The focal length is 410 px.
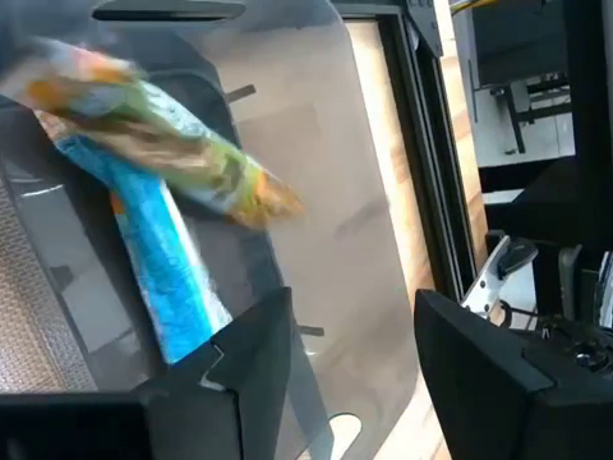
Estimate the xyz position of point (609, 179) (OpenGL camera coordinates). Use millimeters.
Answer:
(447, 74, -593)

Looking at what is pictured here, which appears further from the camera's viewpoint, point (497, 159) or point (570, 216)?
point (497, 159)

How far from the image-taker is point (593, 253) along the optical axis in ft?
2.153

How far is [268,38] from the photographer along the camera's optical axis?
0.208 meters

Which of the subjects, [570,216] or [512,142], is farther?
[512,142]

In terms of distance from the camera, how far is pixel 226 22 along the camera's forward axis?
204mm

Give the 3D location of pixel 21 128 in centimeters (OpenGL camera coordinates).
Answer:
(-10.5, 3.7, -15.3)

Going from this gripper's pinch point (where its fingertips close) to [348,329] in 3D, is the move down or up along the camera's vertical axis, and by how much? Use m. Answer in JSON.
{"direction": "down", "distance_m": 0.053}

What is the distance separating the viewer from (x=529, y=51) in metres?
2.671

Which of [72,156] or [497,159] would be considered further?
[497,159]

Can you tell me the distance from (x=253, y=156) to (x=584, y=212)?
61.1 cm

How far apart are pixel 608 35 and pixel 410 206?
430mm

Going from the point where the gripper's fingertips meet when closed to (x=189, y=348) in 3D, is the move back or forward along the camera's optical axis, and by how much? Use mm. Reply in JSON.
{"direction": "forward", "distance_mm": 71}

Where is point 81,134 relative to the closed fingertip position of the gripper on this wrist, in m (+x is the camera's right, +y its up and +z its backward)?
(-0.091, 0.053, -0.036)

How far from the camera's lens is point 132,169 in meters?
0.157

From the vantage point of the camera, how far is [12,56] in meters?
0.129

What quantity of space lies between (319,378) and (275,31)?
0.705 ft

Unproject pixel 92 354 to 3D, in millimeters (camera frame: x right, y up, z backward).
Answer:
(-87, -51, -169)

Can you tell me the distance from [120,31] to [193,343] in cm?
13.9

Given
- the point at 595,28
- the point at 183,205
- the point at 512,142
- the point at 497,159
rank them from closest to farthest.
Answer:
the point at 183,205 < the point at 595,28 < the point at 497,159 < the point at 512,142

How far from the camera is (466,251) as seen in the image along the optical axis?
1.459 ft

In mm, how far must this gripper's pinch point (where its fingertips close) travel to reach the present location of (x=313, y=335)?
176

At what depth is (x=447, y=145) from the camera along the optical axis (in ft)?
1.368

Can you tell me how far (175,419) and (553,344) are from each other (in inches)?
16.95

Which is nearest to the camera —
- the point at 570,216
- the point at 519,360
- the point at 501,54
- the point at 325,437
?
the point at 519,360

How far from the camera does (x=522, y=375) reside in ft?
0.202

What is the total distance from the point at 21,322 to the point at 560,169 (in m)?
0.934
